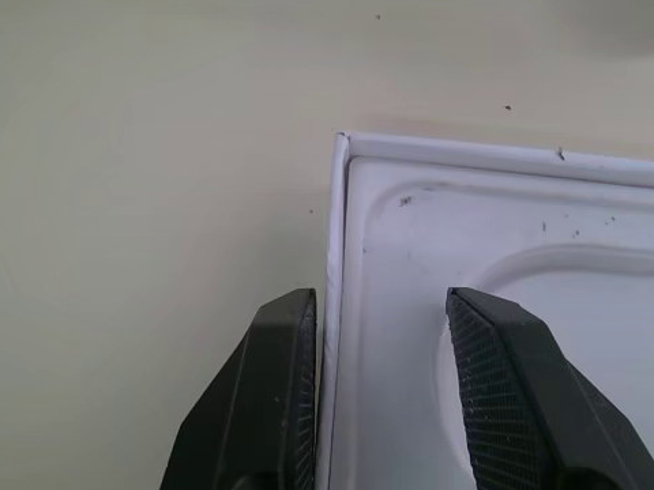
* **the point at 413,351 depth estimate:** 10.2 centimetres
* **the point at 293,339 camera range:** 7.3 centimetres
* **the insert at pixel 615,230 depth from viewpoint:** 11.7 centimetres
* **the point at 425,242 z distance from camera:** 11.1 centimetres
